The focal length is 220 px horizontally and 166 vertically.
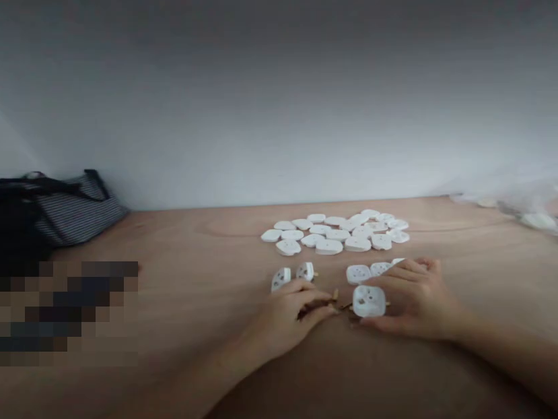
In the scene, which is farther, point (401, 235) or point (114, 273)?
point (114, 273)

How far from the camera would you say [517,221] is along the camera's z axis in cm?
38.9

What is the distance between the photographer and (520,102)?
1.248 feet

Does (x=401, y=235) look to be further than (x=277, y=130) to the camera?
No

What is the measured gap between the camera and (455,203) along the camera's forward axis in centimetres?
51.2

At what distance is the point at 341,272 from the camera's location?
35.4cm

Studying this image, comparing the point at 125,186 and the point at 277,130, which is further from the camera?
the point at 125,186

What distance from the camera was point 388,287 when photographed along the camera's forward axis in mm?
241

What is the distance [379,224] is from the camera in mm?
467

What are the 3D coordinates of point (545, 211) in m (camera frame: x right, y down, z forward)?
(0.569, 0.010, 0.344)

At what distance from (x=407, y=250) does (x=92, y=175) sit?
825mm

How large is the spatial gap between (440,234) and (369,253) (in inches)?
6.90

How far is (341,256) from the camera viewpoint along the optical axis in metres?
0.389

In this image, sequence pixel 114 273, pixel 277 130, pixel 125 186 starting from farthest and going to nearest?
1. pixel 125 186
2. pixel 277 130
3. pixel 114 273

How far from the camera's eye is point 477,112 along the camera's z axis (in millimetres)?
438

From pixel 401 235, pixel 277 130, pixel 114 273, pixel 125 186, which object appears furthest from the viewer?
pixel 125 186

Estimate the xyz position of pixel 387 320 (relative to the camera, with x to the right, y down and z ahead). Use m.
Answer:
(0.117, 0.162, 0.224)

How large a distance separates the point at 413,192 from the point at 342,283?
45.7 cm

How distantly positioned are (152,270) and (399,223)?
1.635 feet

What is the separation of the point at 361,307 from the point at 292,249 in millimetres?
203

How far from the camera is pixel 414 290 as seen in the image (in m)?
0.209

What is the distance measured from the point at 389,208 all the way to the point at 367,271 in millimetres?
287

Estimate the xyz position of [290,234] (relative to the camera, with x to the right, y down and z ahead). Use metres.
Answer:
(0.027, 0.072, 0.489)
